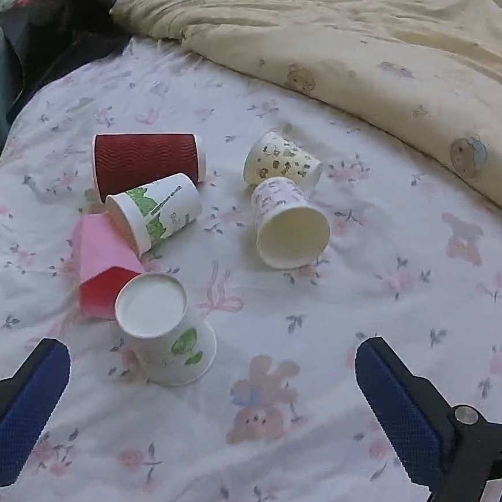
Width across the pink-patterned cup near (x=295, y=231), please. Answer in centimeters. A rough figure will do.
The width of the pink-patterned cup near (x=295, y=231) is 6cm.

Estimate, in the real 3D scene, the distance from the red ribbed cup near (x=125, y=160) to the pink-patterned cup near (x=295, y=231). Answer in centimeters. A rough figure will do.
The Euclidean distance from the red ribbed cup near (x=125, y=160) to the pink-patterned cup near (x=295, y=231) measures 20cm.

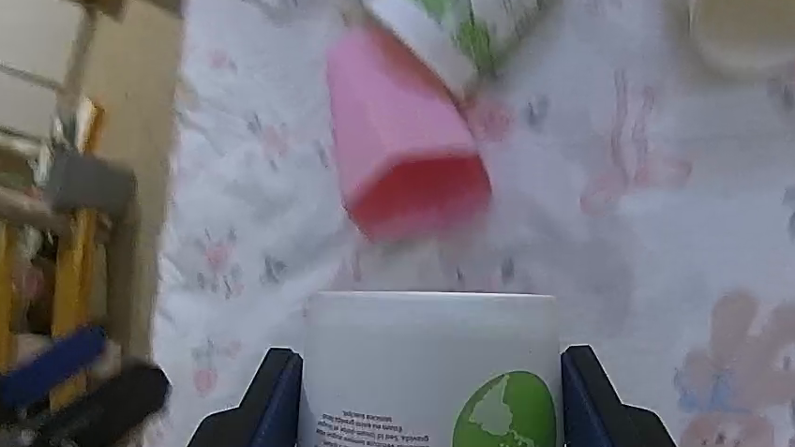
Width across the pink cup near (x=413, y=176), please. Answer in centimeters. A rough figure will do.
The width of the pink cup near (x=413, y=176) is 6cm.

